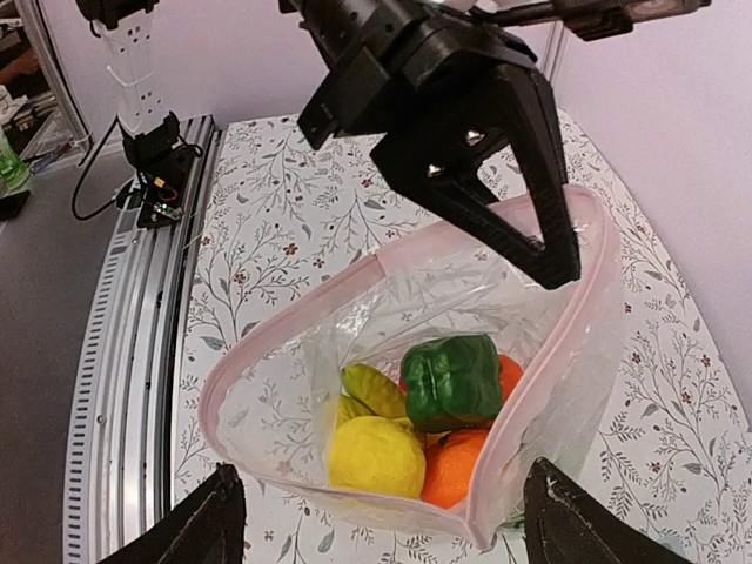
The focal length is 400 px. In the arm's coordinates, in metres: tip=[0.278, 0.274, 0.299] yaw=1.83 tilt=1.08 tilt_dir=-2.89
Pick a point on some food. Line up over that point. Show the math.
Food: at (377, 457)
Where the gripper would land: (378, 521)
Gap right in the image ≈ 0.000 m
Gap up in the image ≈ 0.038 m
Image right, in the arm's axes = (cos(yaw), sin(yaw)) = (cos(1.83), sin(1.83)) = (-0.256, 0.967)
Image up, in the arm's axes = (-sin(yaw), cos(yaw)) = (-0.967, -0.256)
Move = gap right × image right + gap up × image up = 0.000 × (-0.256, 0.967) + 0.038 × (-0.967, -0.256) = (-0.037, -0.010) m
New position = tip + move = (0.278, 0.274) + (-0.037, -0.010) = (0.241, 0.264) m
Length of the move = √((-0.037)² + (-0.010)²) = 0.038 m
Lined up before the move (within 0.02 m)? 0.038 ≥ 0.02, so no
